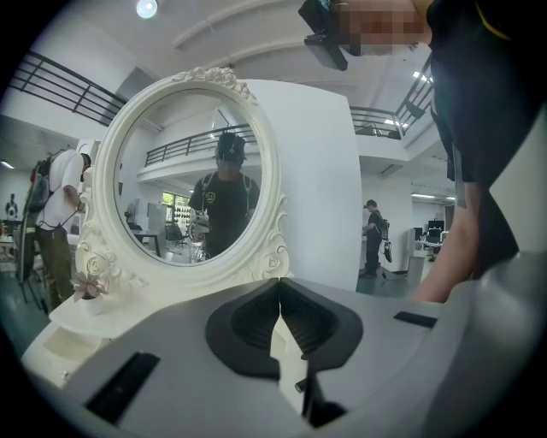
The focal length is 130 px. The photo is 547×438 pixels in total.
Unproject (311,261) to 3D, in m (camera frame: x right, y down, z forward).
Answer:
(0.208, 0.249, 0.691)

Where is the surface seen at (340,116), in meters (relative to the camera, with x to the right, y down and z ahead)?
(0.453, -0.691, 0.698)

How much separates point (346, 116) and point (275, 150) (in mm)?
718

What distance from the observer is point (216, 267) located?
0.320 meters

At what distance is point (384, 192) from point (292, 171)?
375.8 centimetres

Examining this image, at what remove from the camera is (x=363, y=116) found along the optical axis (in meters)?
2.324

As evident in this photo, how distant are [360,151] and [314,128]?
221.1 cm

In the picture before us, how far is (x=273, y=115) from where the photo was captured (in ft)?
2.609

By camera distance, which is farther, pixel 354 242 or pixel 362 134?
pixel 362 134

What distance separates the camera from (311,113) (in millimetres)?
737

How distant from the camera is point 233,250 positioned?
14.14 inches

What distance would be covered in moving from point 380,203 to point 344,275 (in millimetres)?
3551

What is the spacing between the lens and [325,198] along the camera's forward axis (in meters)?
0.699

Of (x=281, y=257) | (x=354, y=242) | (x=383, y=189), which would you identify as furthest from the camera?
(x=383, y=189)

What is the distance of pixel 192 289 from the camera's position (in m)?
0.285

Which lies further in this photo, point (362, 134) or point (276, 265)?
point (362, 134)

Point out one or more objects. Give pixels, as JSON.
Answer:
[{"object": "oval mirror", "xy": [192, 172]}]

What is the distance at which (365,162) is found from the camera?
2442 millimetres
